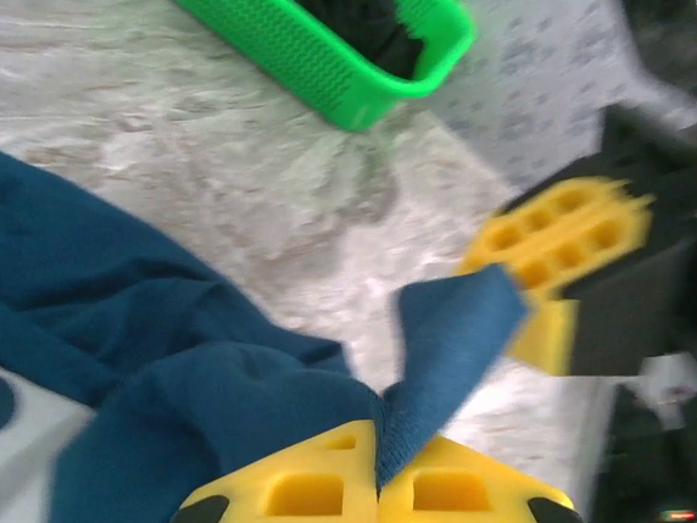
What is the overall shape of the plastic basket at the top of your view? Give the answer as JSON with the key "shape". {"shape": "rectangular"}
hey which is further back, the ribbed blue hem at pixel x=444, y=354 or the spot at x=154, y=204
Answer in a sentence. The spot at x=154, y=204 is farther.
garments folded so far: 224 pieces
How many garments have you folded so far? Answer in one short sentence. I have folded 224 garments so far.
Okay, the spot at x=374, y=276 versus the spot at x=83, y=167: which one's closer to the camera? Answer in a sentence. Pretty sure it's the spot at x=83, y=167.
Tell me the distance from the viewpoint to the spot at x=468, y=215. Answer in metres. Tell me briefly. Approximately 0.54 m.
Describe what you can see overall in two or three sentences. My yellow gripper jaws are pinching a piece of dark blue fabric above a pale, marbled surface. A green plastic basket with dark material inside sits at the top, and a blurry yellow and black gripper-like device is on the right. Part of something white with a blue mark shows at the lower left.
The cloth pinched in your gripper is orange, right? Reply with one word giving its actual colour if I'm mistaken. Blue
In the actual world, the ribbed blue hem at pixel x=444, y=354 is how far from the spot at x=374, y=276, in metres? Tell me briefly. Close to 0.35 m.
